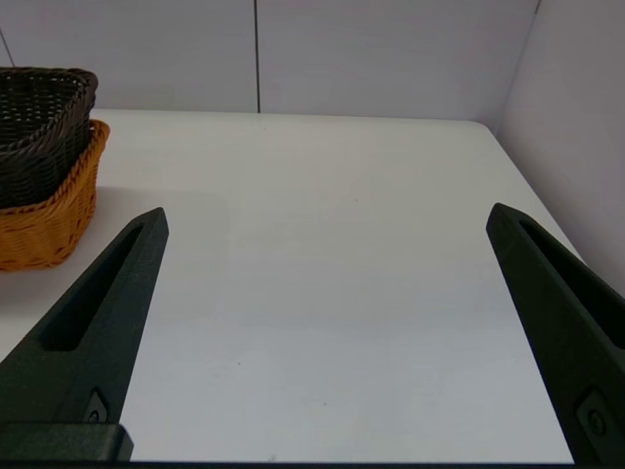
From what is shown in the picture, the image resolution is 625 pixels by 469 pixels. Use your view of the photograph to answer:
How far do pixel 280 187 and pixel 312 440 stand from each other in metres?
0.331

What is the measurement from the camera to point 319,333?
1.202ft

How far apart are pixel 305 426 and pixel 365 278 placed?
0.170 metres

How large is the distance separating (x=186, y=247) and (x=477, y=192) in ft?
1.267

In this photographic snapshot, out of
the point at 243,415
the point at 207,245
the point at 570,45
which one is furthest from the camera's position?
the point at 570,45

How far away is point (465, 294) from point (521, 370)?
0.293 ft

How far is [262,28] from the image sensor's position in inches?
25.07

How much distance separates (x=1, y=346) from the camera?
12.15 inches

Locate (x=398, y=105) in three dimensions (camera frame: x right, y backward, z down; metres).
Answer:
(0.142, -0.731, -0.215)

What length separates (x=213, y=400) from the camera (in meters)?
0.301

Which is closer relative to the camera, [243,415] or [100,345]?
[100,345]

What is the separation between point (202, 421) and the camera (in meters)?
0.287

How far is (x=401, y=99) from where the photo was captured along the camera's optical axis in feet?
2.374

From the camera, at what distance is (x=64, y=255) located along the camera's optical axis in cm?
39.1

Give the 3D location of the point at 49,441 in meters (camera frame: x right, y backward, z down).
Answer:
(-0.039, -0.054, 0.031)

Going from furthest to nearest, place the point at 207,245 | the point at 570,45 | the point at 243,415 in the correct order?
1. the point at 570,45
2. the point at 207,245
3. the point at 243,415

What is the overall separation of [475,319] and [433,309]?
0.038 m

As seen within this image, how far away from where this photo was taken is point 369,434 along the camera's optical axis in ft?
0.979

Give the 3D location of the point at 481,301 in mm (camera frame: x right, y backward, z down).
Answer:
(160, -419, 64)

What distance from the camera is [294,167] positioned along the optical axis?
59.2cm

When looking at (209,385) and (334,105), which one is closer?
(209,385)

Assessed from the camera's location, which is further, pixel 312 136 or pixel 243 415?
pixel 312 136

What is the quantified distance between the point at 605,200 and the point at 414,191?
213 mm
